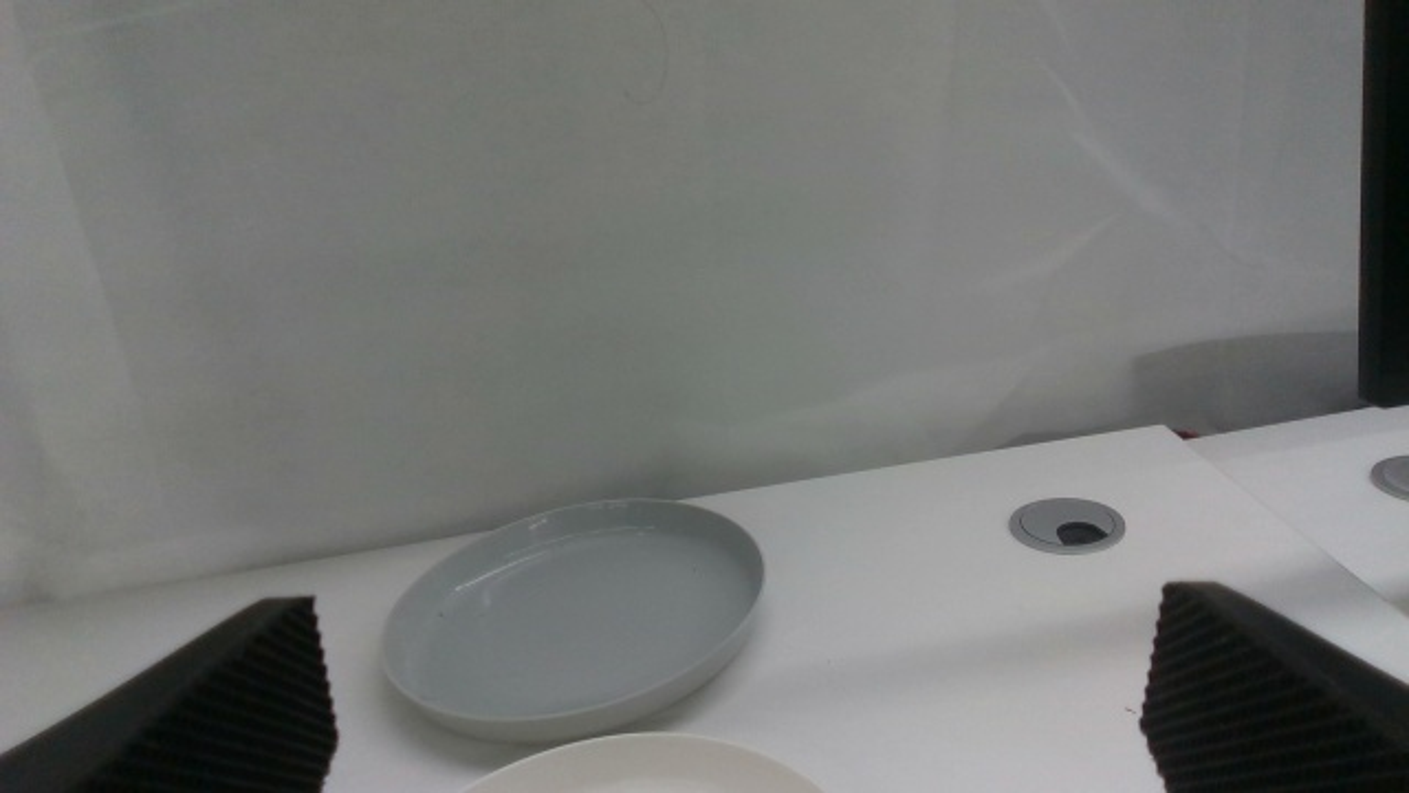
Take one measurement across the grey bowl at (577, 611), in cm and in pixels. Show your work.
Actual size ≈ 18.2 cm
Edge pixels: (384, 660), (762, 584)
Size in pixels = √((762 - 384)² + (660 - 584)²) = 386 px
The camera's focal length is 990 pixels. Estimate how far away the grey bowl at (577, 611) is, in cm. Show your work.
Depth = focal length · actual size / size in pixels = 990 · 18.2 / 386 = 46.7 cm
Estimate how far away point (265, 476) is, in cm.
59.8
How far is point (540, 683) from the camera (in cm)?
45.2
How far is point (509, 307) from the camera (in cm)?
57.9
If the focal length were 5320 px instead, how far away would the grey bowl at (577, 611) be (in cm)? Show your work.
Depth = focal length · actual size / size in pixels = 5320 · 18.2 / 386 = 250.8 cm
